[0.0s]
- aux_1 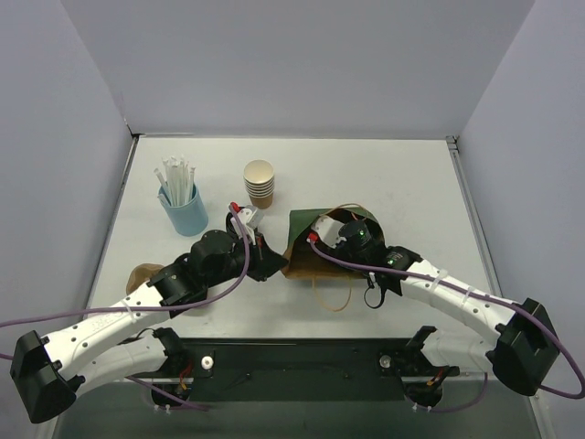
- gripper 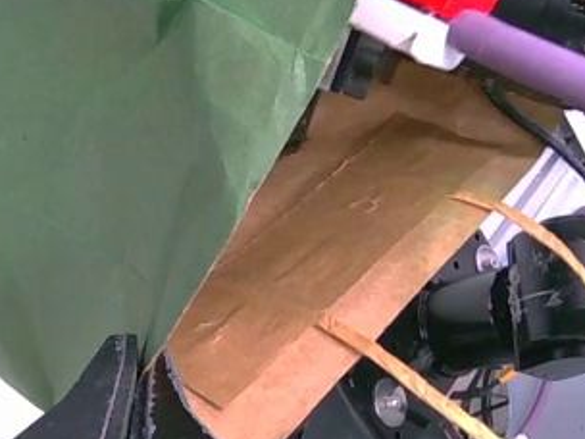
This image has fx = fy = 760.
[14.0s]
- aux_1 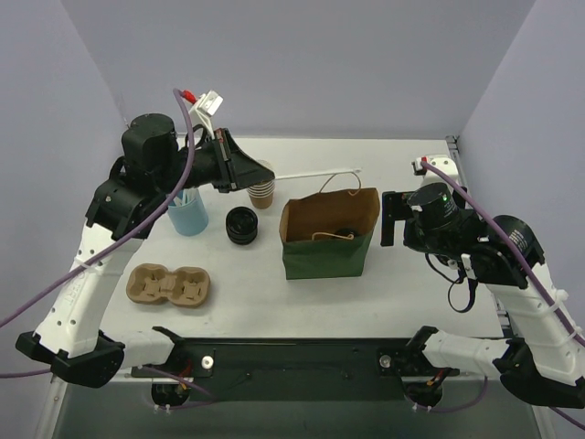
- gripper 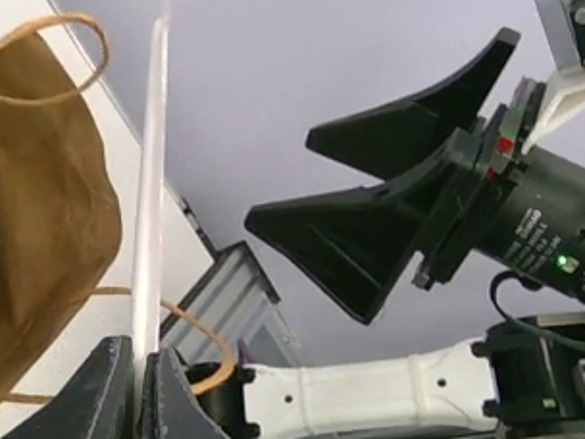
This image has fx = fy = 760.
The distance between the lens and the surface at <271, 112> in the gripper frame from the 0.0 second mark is 11.0 cm.
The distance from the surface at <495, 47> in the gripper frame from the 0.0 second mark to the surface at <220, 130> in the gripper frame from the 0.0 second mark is 7.1 cm.
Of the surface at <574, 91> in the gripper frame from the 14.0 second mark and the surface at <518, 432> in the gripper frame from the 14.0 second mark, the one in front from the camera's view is the surface at <574, 91> in the gripper frame from the 14.0 second mark.
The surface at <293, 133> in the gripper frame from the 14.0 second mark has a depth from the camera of 86.1 cm.
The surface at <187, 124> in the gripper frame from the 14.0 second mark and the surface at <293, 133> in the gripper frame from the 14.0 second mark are 12.8 cm apart.
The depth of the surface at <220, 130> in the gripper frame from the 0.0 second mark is 11.1 cm.
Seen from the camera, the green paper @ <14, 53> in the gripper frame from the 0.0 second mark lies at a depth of 12.8 cm.
